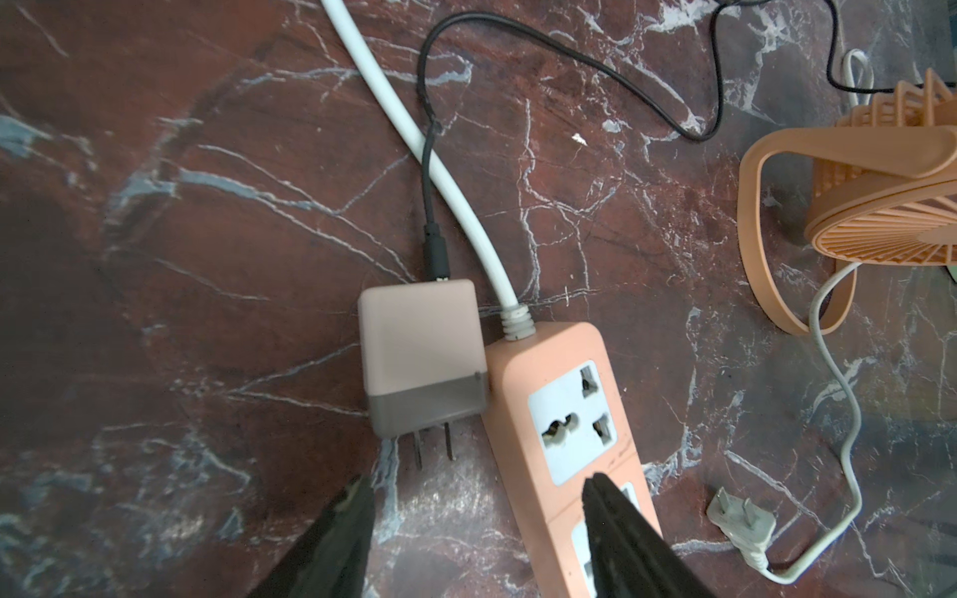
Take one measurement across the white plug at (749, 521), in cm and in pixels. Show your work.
Actual size ≈ 2.6 cm
Edges: (734, 545), (759, 507)
Apparent size = √((759 - 734)² + (545 - 507)²) = 45 px
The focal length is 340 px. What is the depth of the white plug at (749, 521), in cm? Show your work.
Distance from the camera = focal length × actual size / apparent size = 340 × 2.6 / 45 = 19.6 cm
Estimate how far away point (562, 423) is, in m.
0.130
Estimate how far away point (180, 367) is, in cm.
10.6
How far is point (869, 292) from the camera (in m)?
0.303
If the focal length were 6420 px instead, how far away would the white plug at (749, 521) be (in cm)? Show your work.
Distance from the camera = focal length × actual size / apparent size = 6420 × 2.6 / 45 = 370.9 cm
